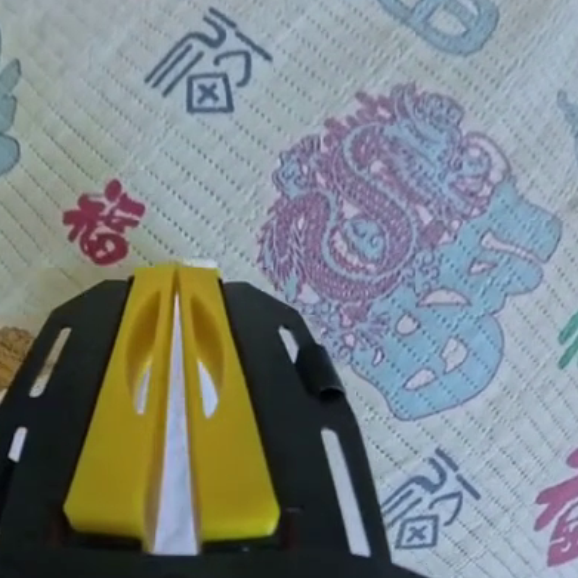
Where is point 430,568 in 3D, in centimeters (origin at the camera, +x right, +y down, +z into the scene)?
(9.5, 16.5, 21.7)

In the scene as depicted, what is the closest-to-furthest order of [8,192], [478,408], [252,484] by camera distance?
[252,484] < [8,192] < [478,408]

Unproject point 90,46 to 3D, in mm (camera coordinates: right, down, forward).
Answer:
(-99, -131, 180)

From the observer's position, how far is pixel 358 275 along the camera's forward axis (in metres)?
0.20

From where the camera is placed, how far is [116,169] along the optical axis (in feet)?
0.61

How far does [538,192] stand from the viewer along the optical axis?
206mm

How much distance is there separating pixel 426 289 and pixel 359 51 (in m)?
0.12

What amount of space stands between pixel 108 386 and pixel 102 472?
0.02m

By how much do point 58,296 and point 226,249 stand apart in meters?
0.09

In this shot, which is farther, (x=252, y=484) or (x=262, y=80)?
(x=262, y=80)

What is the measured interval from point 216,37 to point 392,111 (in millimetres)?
95

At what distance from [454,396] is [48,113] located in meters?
0.26

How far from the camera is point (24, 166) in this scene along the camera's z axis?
0.597 ft

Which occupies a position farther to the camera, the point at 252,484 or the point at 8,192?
the point at 8,192

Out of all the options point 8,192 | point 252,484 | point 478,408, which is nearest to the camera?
point 252,484

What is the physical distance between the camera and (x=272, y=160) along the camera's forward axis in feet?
0.63

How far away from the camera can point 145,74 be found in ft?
0.60

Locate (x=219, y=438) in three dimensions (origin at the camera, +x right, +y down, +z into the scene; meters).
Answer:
(-0.012, 0.027, 0.071)

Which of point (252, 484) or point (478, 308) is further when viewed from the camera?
point (478, 308)

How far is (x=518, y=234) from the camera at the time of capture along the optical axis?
20.6 cm

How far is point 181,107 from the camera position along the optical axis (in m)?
0.19

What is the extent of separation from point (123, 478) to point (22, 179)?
0.19 metres

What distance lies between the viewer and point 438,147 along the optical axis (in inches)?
7.82
